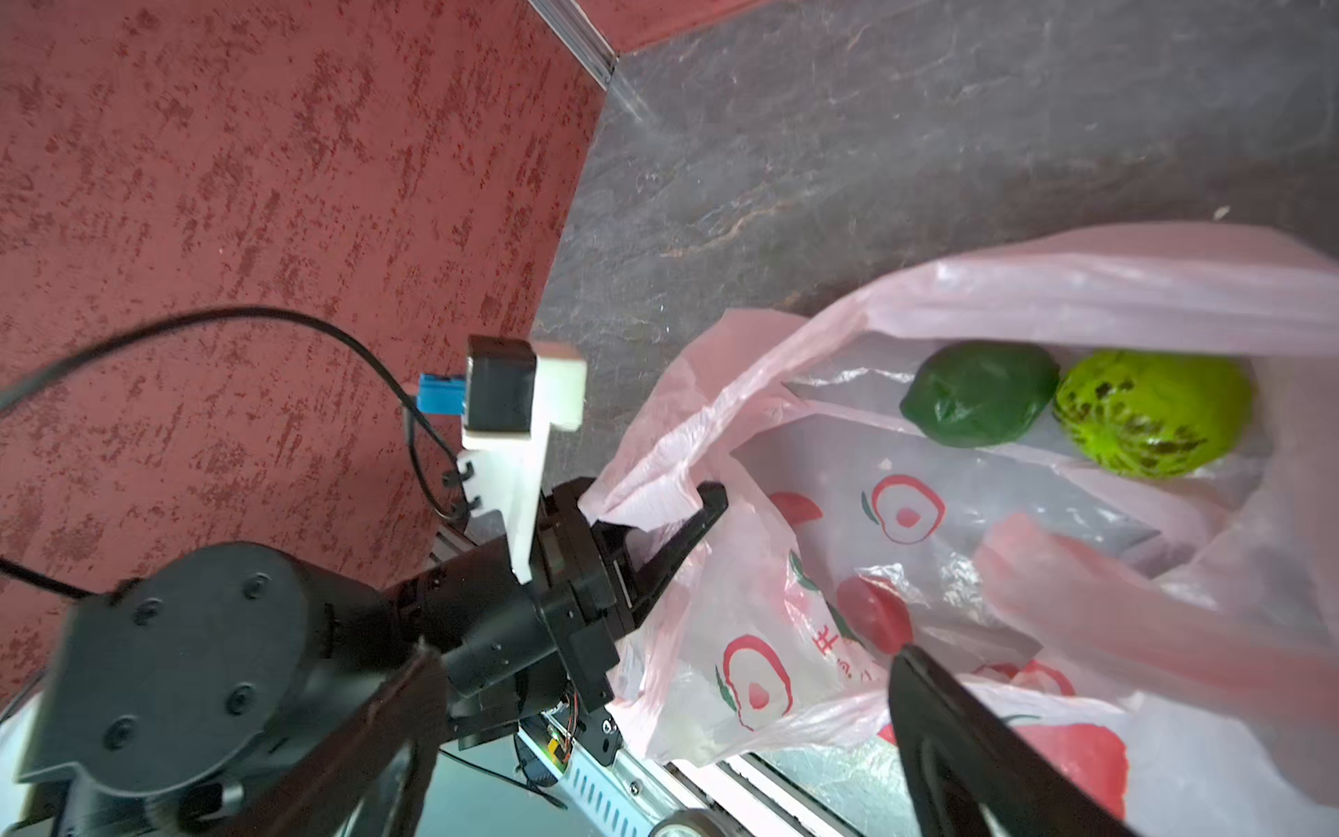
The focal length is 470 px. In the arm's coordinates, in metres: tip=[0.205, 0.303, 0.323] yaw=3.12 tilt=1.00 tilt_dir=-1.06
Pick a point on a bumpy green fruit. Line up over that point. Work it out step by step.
Bumpy green fruit: pixel (1151, 413)
Where the gripper would land: (930, 610)
Error right in the picture ≈ 0.126 m
Error up in the picture ≈ 0.090 m
Picture right, in the arm's axes = (cos(yaw), sin(yaw)) = (cos(3.12), sin(3.12)) = (-1.000, 0.022)
Picture up, in the arm's axes = (-sin(yaw), cos(yaw)) = (-0.022, -1.000)
Move = error right × picture right + error up × picture up = 0.126 × (-1.000, 0.022) + 0.090 × (-0.022, -1.000) = (-0.128, -0.087) m
Target = tip + move = (0.205, 0.303) + (-0.128, -0.087) = (0.077, 0.216) m
Distance to move = √((-0.128)² + (-0.087)²) = 0.155 m
Already lined up (within 0.02 m)? 0.155 ≥ 0.02, so no
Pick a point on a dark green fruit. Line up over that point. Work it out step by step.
Dark green fruit: pixel (978, 391)
Where the gripper would land: (930, 610)
Error right in the picture ≈ 0.057 m
Error up in the picture ≈ 0.121 m
Picture right, in the arm's axes = (cos(yaw), sin(yaw)) = (cos(3.12), sin(3.12)) = (-1.000, 0.022)
Picture up, in the arm's axes = (-sin(yaw), cos(yaw)) = (-0.022, -1.000)
Move = error right × picture right + error up × picture up = 0.057 × (-1.000, 0.022) + 0.121 × (-0.022, -1.000) = (-0.060, -0.120) m
Target = tip + move = (0.205, 0.303) + (-0.060, -0.120) = (0.145, 0.183) m
Distance to move = √((-0.060)² + (-0.120)²) = 0.134 m
Already lined up (within 0.02 m)? 0.134 ≥ 0.02, so no
